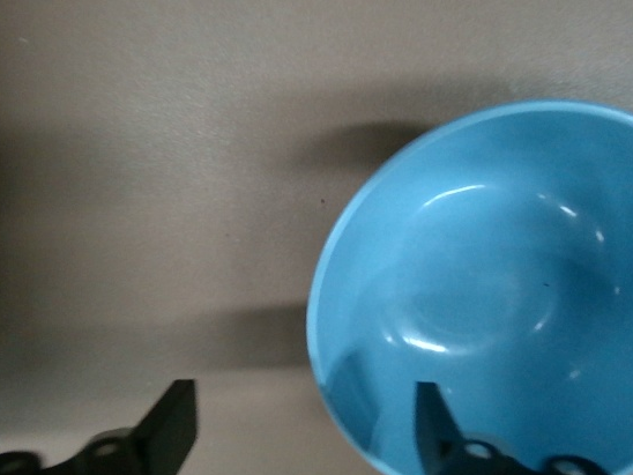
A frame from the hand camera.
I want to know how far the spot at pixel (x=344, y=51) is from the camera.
That's 16.5 cm.
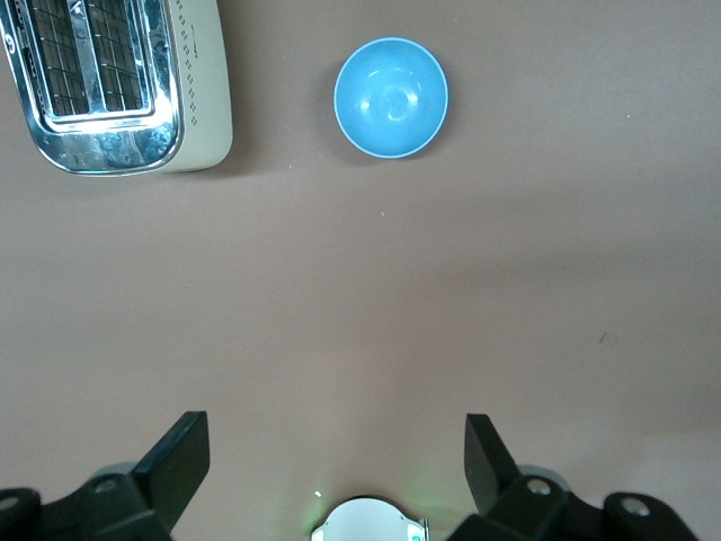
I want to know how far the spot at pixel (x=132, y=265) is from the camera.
That's 62.7 cm.
